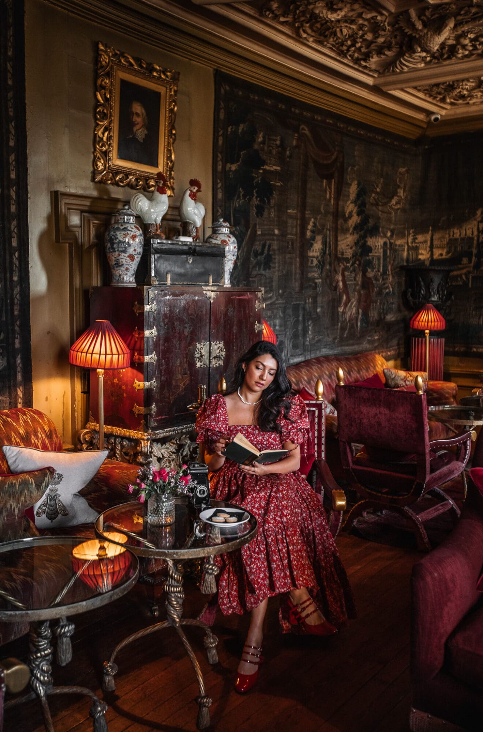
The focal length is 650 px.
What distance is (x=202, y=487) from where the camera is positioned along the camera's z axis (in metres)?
3.14

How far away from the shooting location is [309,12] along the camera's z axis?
18.1 feet

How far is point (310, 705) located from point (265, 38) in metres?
5.35

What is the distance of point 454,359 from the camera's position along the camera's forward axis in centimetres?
924

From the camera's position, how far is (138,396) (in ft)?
15.0

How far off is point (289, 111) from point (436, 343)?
3990mm

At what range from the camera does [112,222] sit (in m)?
4.68

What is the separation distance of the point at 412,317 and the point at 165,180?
492 cm

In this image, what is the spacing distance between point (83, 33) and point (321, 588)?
404 cm

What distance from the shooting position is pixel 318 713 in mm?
2855

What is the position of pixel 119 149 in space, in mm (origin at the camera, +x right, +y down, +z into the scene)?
(-934, -1664, 4996)

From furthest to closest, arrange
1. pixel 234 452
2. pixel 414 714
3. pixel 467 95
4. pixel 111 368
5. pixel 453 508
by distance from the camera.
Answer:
pixel 467 95
pixel 453 508
pixel 111 368
pixel 234 452
pixel 414 714

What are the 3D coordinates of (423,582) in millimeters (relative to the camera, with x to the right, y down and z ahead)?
(683, 812, 2445)

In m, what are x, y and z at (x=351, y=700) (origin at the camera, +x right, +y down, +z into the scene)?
(0.50, 1.51, 2.94)

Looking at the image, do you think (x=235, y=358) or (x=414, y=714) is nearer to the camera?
(x=414, y=714)

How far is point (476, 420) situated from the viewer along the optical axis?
5.50 meters

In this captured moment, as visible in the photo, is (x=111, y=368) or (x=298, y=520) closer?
(x=298, y=520)

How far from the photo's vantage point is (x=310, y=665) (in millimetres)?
3215

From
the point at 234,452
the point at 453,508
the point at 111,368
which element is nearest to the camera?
the point at 234,452

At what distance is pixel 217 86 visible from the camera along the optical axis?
5.84 metres

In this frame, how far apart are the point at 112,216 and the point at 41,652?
308 cm

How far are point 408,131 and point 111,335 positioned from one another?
648 cm

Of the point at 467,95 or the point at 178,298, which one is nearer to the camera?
the point at 178,298
